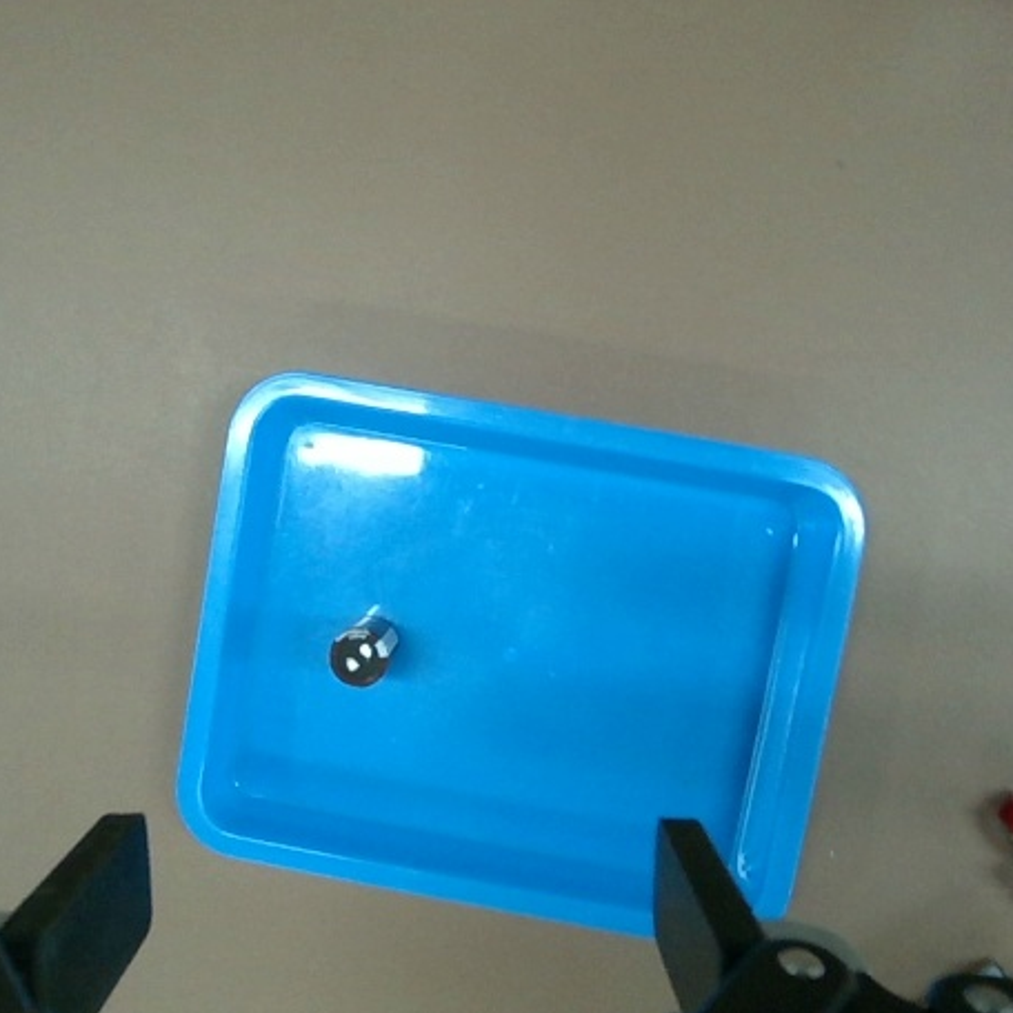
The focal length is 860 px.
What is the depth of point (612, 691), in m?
0.479
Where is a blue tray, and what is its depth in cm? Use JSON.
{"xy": [614, 603], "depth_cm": 47.6}
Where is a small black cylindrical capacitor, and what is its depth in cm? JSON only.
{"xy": [363, 652], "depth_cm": 43.5}
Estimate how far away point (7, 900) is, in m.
0.502
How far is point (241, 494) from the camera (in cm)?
45.1
